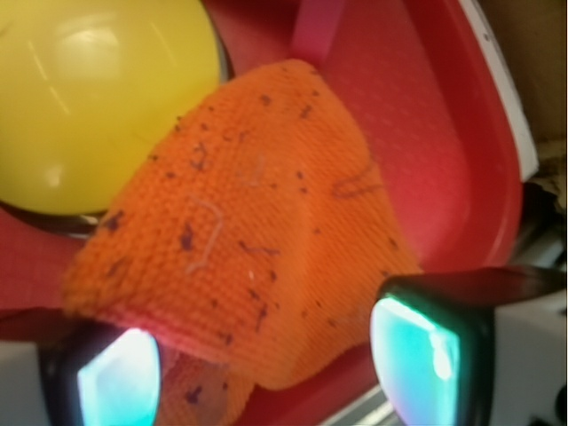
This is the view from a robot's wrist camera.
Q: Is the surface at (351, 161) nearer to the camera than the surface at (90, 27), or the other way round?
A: The surface at (90, 27).
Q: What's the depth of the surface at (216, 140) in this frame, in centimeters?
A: About 6.8cm.
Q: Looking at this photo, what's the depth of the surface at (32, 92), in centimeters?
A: About 6.3cm.
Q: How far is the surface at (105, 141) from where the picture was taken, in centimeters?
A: About 6.9cm.
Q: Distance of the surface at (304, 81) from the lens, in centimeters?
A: About 8.4cm.
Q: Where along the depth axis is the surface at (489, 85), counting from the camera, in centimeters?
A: About 12.5cm.
